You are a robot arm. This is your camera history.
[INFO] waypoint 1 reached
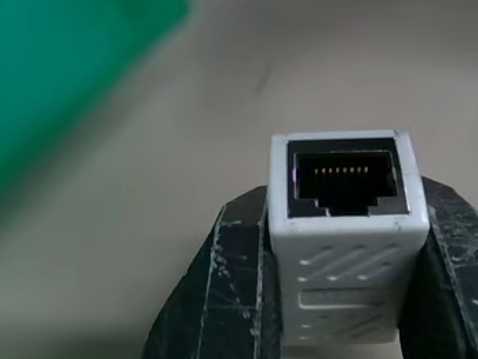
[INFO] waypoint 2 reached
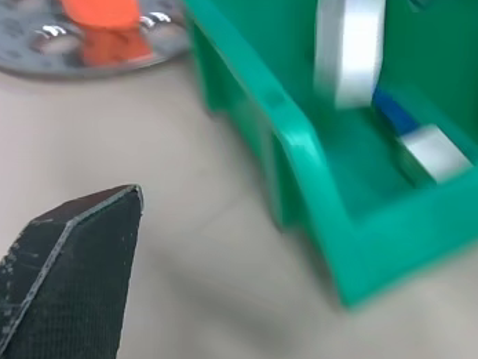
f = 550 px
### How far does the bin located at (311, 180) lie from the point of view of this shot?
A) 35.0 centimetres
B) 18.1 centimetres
B

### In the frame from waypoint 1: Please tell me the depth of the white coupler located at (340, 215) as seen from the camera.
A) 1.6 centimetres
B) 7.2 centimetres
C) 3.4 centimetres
B

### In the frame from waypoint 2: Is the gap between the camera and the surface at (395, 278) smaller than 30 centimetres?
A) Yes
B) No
A

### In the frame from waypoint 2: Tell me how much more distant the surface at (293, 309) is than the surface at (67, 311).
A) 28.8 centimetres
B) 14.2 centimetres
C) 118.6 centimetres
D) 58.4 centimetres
B

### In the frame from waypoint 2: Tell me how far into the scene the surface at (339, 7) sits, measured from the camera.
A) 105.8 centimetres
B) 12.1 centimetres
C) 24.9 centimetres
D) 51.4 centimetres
C

